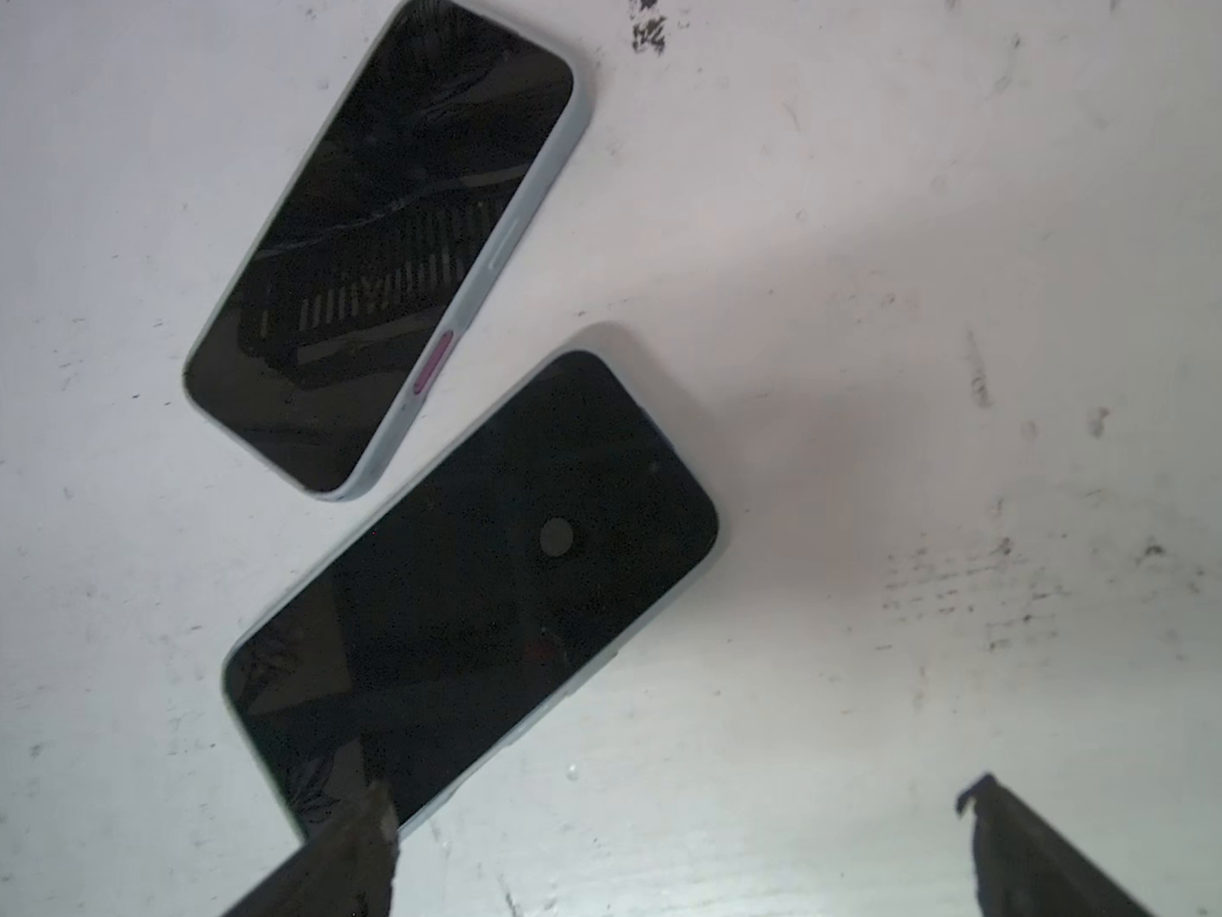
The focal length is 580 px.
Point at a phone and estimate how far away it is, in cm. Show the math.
Position in the image: (440, 153)
Endpoints: (291, 183), (483, 297)
Size in pixels = sqrt((483 - 291)^2 + (297 - 183)^2) = 223 px
Physical size: about 7.6 cm
Depth = focal length * physical size / size in pixels = 580 * 7.6 / 223 = 19.8 cm
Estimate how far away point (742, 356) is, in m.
0.173
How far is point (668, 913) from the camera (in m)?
0.158
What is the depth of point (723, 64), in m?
0.184
